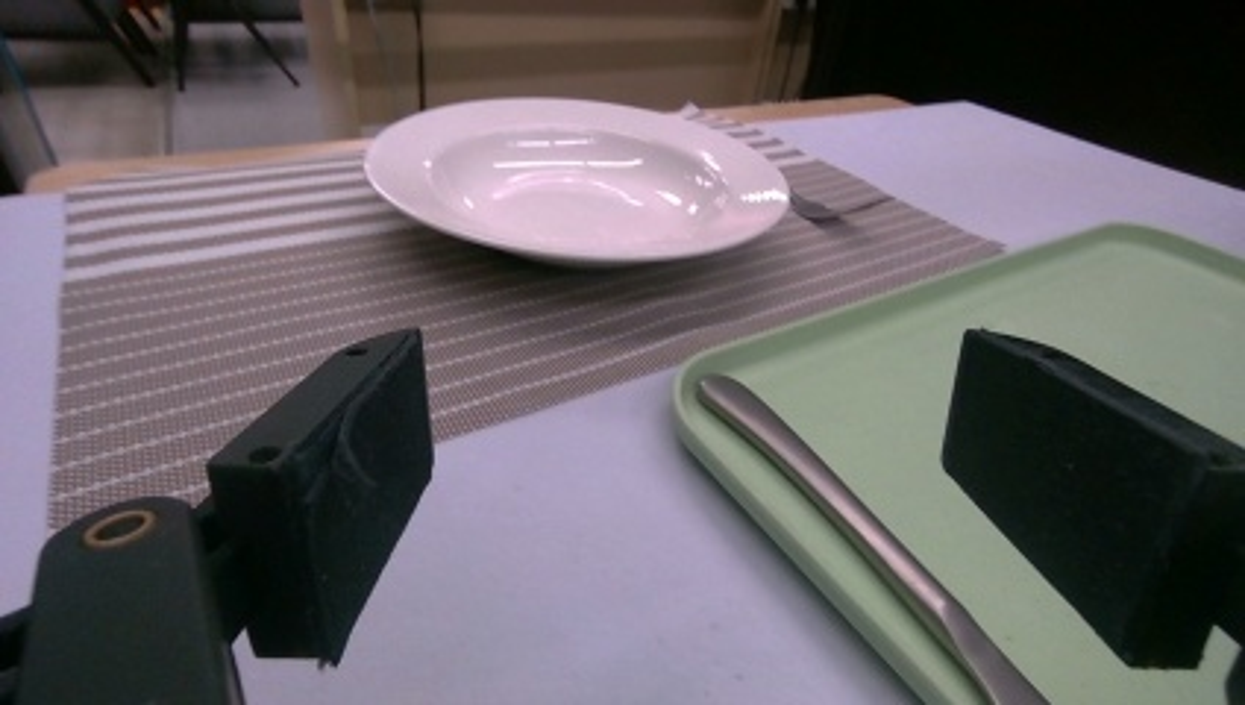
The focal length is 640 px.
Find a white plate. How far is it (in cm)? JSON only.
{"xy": [574, 183], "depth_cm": 36.8}
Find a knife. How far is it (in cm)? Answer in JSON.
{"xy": [723, 395], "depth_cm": 22.4}
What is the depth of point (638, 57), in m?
1.733
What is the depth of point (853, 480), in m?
0.207
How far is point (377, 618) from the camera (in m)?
0.157
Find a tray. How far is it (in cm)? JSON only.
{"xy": [1126, 295], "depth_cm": 33.4}
